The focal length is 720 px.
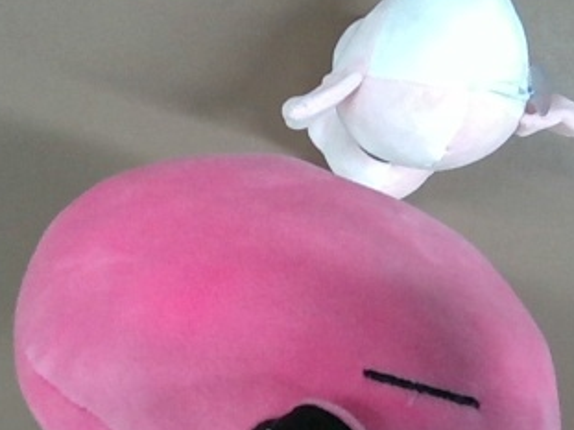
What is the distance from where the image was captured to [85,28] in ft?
1.593

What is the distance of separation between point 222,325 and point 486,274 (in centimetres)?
8.3

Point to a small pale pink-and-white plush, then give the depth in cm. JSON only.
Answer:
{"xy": [430, 52], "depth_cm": 35.7}

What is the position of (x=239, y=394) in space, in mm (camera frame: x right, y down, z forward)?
(-11, 42, 167)

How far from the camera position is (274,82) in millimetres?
506

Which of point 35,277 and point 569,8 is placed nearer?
point 35,277

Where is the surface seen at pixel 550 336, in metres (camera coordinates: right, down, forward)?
(0.221, 0.101, 0.575)

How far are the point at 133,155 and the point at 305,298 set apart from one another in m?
0.350

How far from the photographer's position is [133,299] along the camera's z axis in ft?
0.611

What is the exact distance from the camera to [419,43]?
35.7 cm

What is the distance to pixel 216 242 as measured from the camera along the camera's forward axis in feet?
0.623

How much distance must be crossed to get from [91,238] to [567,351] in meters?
0.489

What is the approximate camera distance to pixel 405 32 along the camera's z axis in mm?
360

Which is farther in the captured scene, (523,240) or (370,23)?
(523,240)

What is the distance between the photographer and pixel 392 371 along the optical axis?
17.1cm

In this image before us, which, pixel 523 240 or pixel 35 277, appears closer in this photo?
pixel 35 277

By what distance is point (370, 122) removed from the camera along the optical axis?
14.76 inches

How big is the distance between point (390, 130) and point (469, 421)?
0.223m
